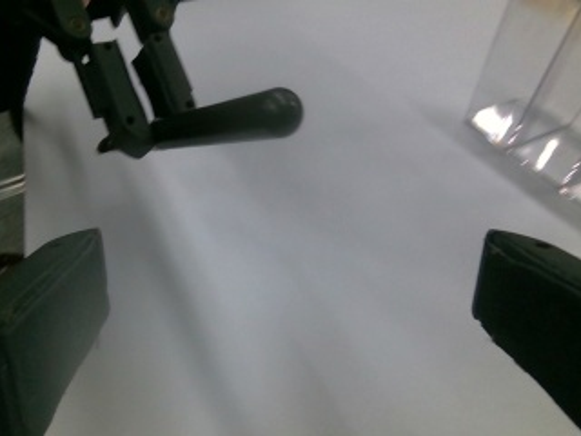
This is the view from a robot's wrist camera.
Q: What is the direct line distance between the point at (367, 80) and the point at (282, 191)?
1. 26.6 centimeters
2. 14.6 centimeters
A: 2.
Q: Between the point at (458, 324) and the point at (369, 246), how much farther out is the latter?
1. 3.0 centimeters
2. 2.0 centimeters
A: 1.
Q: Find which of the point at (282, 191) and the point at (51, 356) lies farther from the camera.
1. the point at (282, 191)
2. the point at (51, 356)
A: 1.
